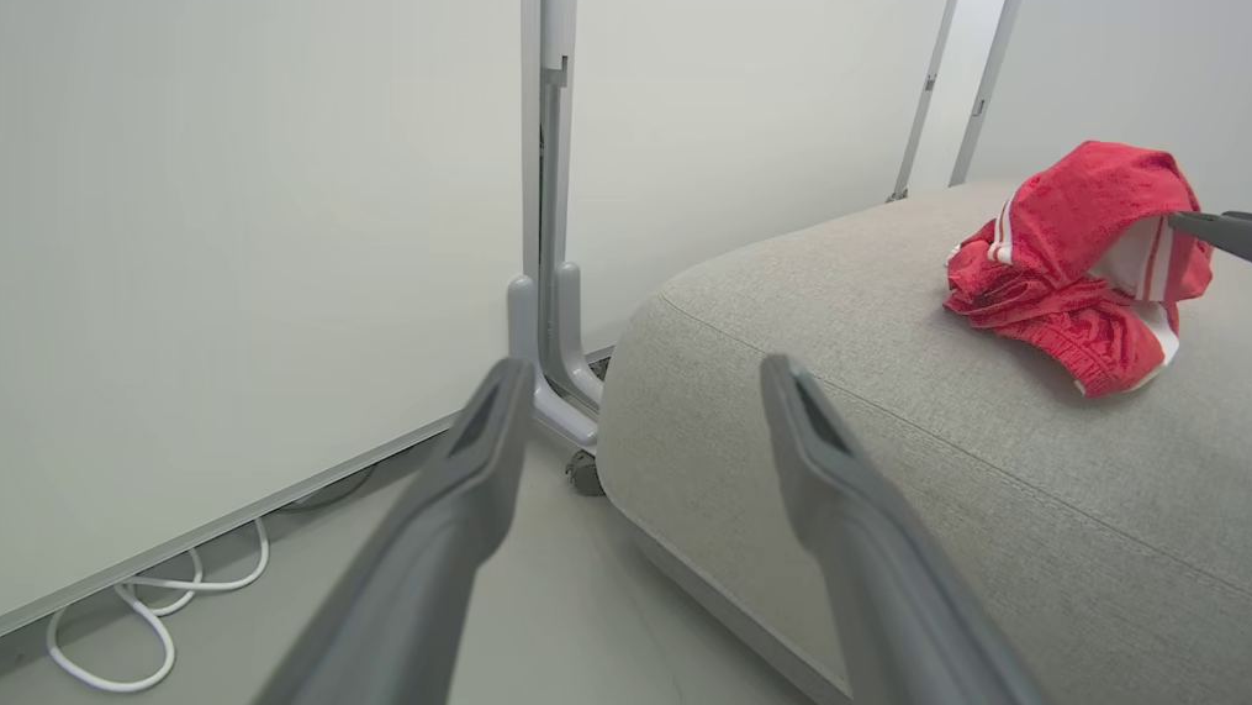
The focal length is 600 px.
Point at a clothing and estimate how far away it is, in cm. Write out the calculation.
Position in the image: (1074, 271)
Edge pixels: (1038, 347), (1157, 152)
Size in pixels = sqrt((1157 - 1038)^2 + (347 - 152)^2) = 228 px
True size: about 14.0 cm
Distance = focal length * true size / size in pixels = 600 * 14.0 / 228 = 36.8 cm
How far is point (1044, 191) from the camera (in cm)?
40.2
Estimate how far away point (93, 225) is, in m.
0.430
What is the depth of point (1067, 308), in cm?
38.9
